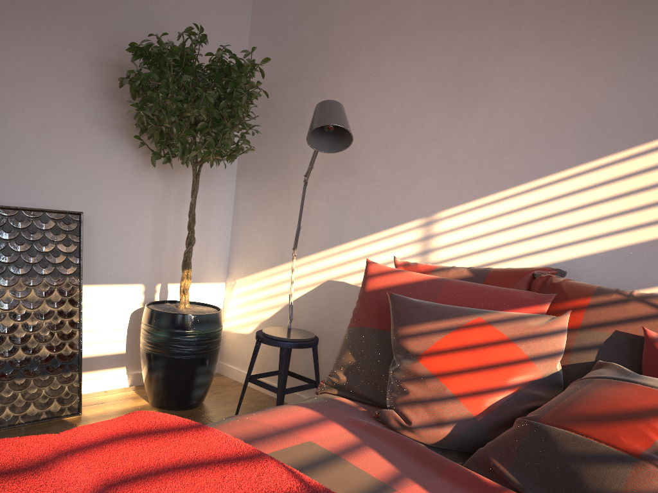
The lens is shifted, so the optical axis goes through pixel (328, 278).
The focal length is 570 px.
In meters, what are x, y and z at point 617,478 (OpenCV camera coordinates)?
(0.59, 0.41, 1.17)

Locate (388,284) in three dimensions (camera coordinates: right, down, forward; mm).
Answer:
(229, 24, 2193)

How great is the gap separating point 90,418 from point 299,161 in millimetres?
1788

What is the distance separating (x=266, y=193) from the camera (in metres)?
3.52

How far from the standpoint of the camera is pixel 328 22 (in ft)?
10.4

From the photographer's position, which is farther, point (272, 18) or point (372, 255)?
point (272, 18)

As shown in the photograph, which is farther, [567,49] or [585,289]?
[567,49]

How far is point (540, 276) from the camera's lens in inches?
85.1

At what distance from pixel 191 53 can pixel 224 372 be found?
6.55 ft

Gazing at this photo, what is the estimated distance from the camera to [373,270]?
2286 millimetres

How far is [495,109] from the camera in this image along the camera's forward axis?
251 centimetres

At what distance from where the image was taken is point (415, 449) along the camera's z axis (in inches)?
59.9

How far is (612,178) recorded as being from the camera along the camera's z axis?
219cm

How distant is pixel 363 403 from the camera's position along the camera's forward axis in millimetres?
2007

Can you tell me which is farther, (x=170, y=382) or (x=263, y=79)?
(x=263, y=79)

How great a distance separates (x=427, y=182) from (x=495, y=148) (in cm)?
37

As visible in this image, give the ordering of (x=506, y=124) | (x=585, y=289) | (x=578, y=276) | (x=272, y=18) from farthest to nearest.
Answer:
(x=272, y=18), (x=506, y=124), (x=578, y=276), (x=585, y=289)

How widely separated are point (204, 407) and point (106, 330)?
711 mm

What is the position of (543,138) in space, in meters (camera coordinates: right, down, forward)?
(0.90, -0.58, 2.37)

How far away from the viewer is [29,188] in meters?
2.80

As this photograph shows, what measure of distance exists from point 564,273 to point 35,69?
2.59 meters

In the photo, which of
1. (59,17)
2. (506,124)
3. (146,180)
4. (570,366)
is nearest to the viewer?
(570,366)

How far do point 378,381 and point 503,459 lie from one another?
2.03 ft
